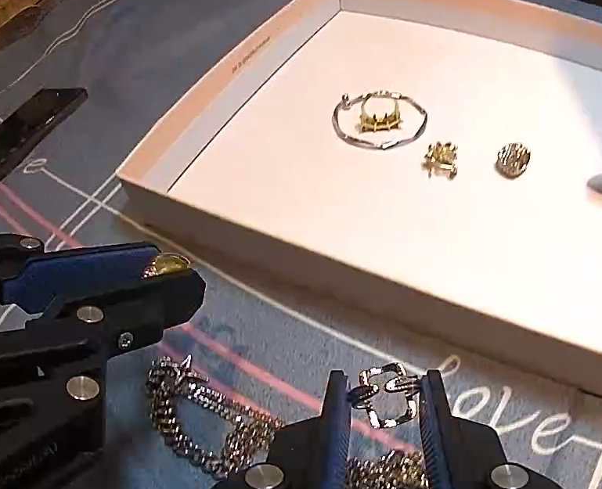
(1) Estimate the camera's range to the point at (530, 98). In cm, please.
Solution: 27.2
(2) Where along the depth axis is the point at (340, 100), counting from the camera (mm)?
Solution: 294
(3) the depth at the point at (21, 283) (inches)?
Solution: 5.2
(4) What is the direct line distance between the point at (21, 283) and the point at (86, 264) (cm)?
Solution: 2.3
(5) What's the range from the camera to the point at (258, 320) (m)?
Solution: 0.213
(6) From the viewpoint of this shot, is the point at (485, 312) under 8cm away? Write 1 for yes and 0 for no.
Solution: 0
